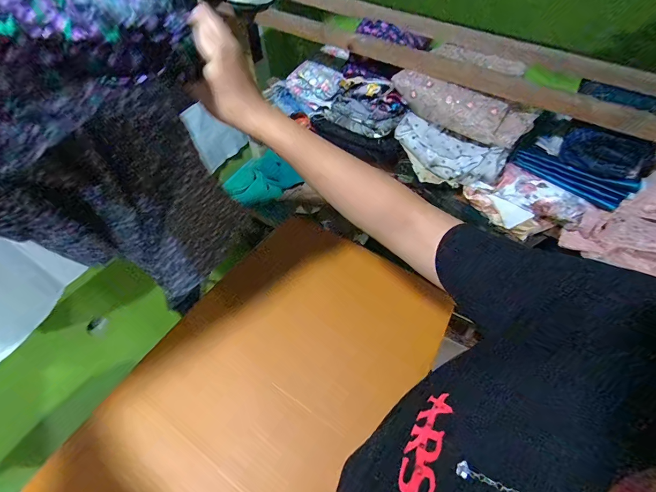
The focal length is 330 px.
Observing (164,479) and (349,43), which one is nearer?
(164,479)

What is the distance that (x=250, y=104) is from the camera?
35.0cm

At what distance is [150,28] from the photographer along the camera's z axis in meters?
0.279

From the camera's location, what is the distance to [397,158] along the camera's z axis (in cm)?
71.3

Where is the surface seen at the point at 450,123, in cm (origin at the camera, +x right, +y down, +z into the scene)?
(21.8, -21.9, 59.6)

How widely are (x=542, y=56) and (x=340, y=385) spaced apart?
726mm

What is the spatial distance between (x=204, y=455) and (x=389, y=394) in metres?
0.334

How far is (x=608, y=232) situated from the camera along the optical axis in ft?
1.799

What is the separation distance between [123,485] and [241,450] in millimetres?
188

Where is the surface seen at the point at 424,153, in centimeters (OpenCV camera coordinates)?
(19.1, -18.3, 66.3)

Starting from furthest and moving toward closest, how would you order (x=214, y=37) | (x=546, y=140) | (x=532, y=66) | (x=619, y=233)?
1. (x=532, y=66)
2. (x=546, y=140)
3. (x=619, y=233)
4. (x=214, y=37)

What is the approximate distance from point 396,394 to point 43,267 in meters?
0.847

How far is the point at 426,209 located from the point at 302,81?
0.532 metres

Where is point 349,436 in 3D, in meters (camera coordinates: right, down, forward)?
(0.039, 0.338, 0.594)

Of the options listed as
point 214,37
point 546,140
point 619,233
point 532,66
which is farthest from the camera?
point 532,66

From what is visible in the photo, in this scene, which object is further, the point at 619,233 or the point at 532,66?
the point at 532,66

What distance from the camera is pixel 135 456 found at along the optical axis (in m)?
0.562

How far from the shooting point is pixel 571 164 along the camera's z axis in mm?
570

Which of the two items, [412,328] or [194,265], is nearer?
[412,328]

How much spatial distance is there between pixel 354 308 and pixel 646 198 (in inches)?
20.27

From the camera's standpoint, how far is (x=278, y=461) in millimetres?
568

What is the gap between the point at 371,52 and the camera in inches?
24.23

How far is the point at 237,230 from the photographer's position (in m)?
0.760
